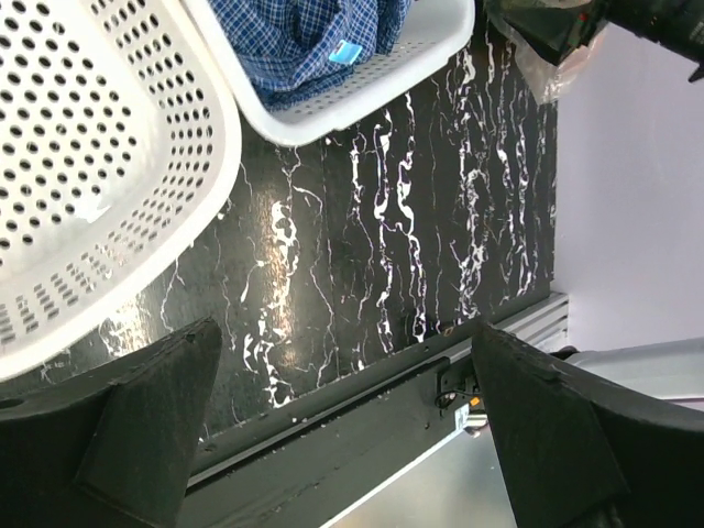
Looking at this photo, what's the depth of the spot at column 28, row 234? 27.9 cm.
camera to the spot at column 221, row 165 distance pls 27.6 cm.
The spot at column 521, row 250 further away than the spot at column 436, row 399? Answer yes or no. Yes.
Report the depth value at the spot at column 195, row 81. 27.3 cm.
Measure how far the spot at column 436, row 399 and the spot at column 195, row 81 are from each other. 49.1 cm.
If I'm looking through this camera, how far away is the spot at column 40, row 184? 28.1 cm.
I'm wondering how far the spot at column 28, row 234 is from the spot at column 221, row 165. 13.7 cm.
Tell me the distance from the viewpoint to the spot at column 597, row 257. 79.3 cm.
